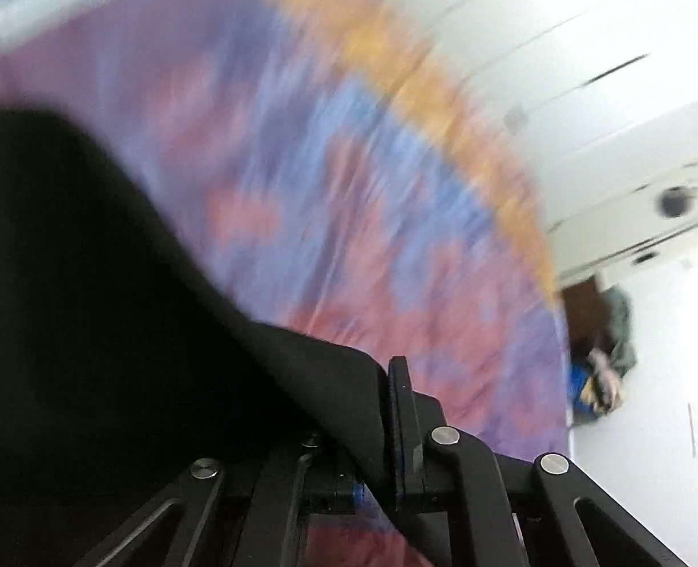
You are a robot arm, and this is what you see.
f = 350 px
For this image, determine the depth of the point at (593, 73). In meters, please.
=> 1.436m
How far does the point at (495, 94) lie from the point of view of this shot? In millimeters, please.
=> 1774mm
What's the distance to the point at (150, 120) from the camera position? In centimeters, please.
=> 27.4cm
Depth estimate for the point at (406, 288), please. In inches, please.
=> 18.4in
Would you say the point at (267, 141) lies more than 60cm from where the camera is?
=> No
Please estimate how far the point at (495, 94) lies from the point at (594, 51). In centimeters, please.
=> 72.6cm
